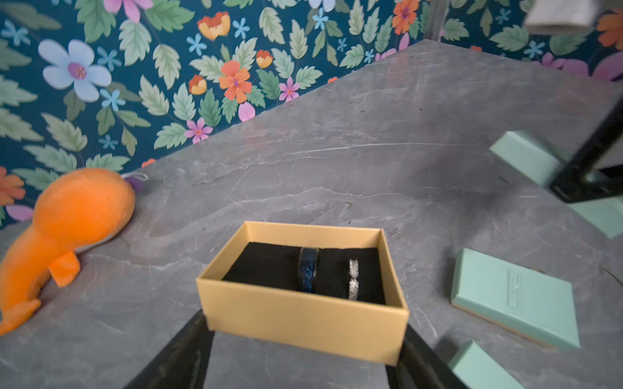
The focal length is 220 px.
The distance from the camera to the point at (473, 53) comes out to 54.2 cm.
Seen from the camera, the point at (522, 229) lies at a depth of 25.0 cm.
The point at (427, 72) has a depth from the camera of 51.8 cm.
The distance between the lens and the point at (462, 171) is 31.6 cm.
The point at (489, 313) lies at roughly 19.3 cm from the camera.
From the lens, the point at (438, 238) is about 26.0 cm away.
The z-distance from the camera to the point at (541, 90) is 40.4 cm.
